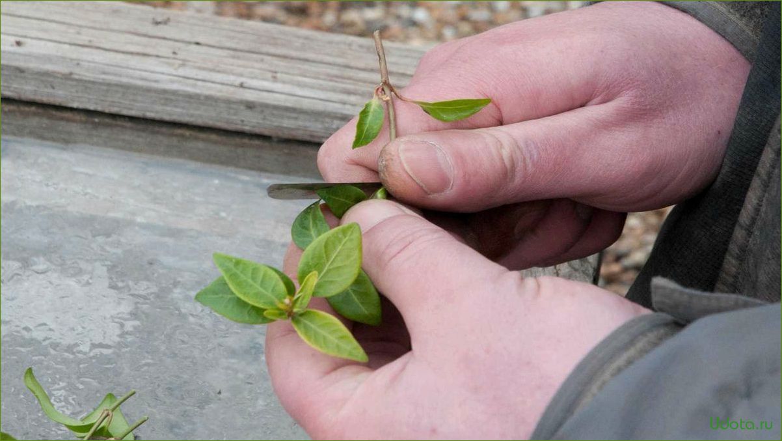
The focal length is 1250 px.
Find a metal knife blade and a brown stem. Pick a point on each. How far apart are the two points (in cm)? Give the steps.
Metal knife blade: at (313, 189), depth: about 34.0 cm
Brown stem: at (386, 85), depth: about 37.0 cm
Gap in the image plane: about 3.7 cm
Depth gap = 37.0 - 34.0 = 3.0 cm
Total distance = sqrt(gap in the image plane^2 + depth gap^2) = sqrt(3.7^2 + 3.0^2) = 4.8 cm
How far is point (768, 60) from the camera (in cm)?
37.5
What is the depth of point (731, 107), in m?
0.403
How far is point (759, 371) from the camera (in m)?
0.269
